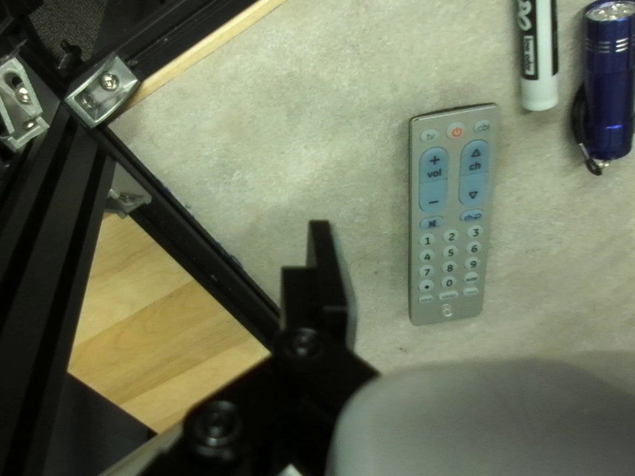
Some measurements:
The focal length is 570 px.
When the surface at [291, 262] and the shiny blue flashlight @ [611, 83] are compared by camera distance, the farther is the surface at [291, 262].
In this image, the depth of the remote @ [451, 214] is roughly 34 centimeters.
The image puts the surface at [550, 169] at a depth of 37 centimeters.
For the white marker @ [538, 30] versus the surface at [552, 156], the deeper object is the surface at [552, 156].
The distance between the camera and the surface at [485, 105] comes out to 31 centimeters.
A string stretched from the shiny blue flashlight @ [611, 83] to the remote @ [451, 214] would measure 10 centimeters.
The camera is separated from the surface at [134, 189] by 29 centimeters.
As the crow flies, the surface at [550, 169] to the white marker @ [538, 30] is 10 centimeters.
